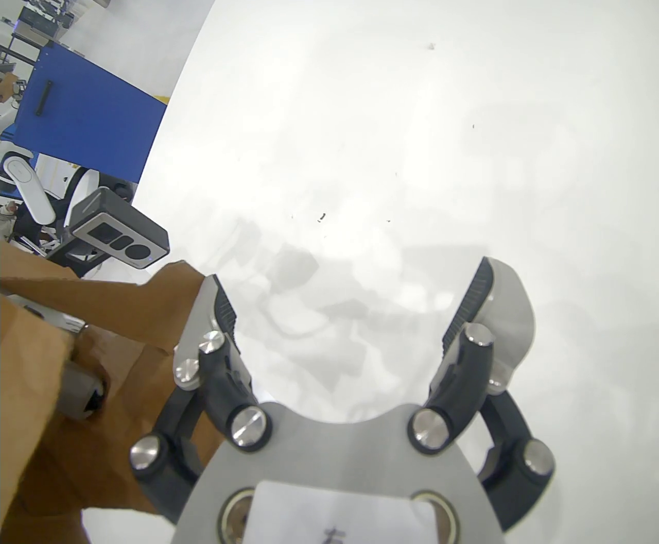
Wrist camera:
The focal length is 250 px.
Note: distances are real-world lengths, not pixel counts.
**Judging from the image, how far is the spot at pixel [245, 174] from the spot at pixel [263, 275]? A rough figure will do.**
approx 15 cm

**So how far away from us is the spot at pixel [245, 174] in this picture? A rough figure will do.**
35 cm, roughly.

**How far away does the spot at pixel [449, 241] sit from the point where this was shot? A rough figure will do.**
Around 21 cm.

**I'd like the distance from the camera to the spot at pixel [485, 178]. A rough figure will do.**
Somewhere near 21 cm.

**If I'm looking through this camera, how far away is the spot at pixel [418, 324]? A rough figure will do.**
Maybe 22 cm.

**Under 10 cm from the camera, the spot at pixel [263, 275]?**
No.

